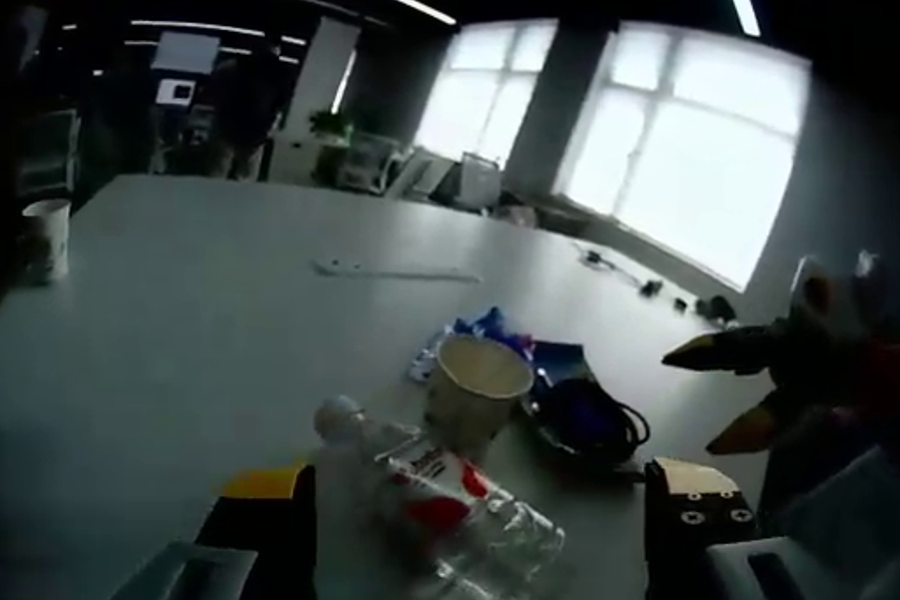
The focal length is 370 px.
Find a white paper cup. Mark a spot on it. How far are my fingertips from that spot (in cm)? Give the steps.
Where the fingertips would meet: at (462, 456), depth ≈ 12.4 cm
White paper cup: at (486, 369), depth ≈ 27.7 cm
Ahead = object depth - fingertip depth = 27.7 - 12.4 = 15.3 cm
Right of the fingertips ≈ 1.5 cm
Down from the fingertips ≈ -0.8 cm
Straight-line distance = √(ahead² + right² + down²) = √(15.3² + 1.5² + (-0.8)²) = 15.4 cm
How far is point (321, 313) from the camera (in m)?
0.382
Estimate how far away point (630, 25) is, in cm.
225.9
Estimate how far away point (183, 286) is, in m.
0.319
